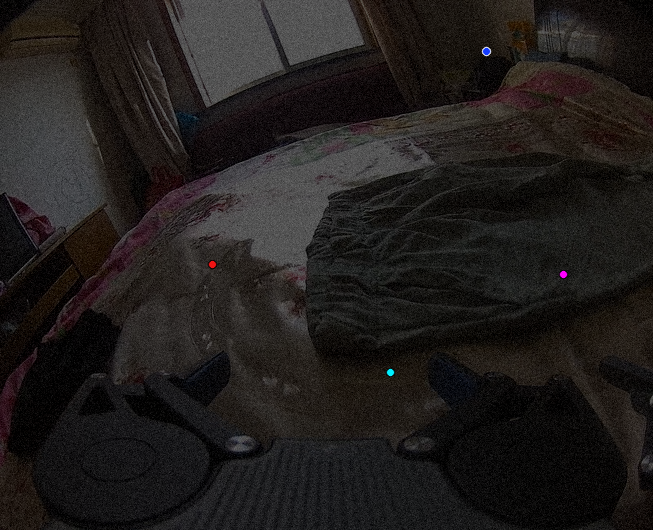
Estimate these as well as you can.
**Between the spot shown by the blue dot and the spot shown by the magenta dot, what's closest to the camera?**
the spot shown by the magenta dot

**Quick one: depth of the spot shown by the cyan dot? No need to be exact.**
approx. 8 inches

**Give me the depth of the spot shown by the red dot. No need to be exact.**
approx. 16 inches

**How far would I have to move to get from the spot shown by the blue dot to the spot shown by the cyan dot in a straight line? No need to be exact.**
approx. 95 inches

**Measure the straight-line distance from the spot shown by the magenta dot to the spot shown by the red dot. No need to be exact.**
approx. 16 inches

